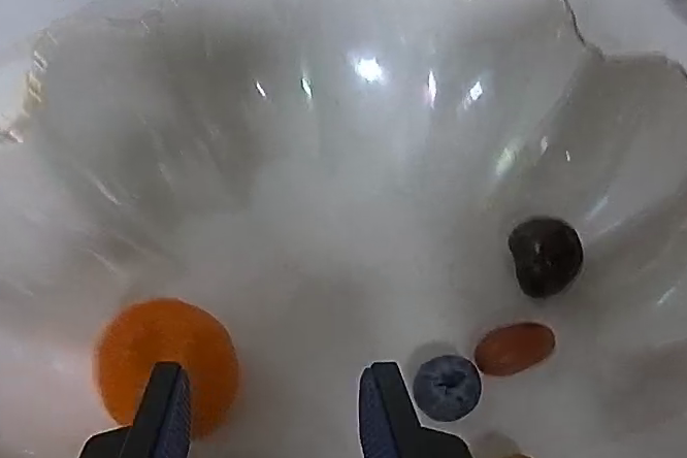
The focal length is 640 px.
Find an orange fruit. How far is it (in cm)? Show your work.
Position in the image: (153, 331)
Edge pixels: (93, 353), (238, 376)
Span in the image = √((238 − 93)² + (376 − 353)²) = 147 px
Real span ≈ 4.5 cm
Distance = focal length × real span ÷ span in the image = 640 × 4.5 ÷ 147 = 19.6 cm
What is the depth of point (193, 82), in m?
0.227
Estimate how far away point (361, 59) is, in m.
0.238
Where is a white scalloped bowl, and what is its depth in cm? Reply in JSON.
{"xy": [313, 159], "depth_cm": 24.8}
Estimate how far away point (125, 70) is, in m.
0.214
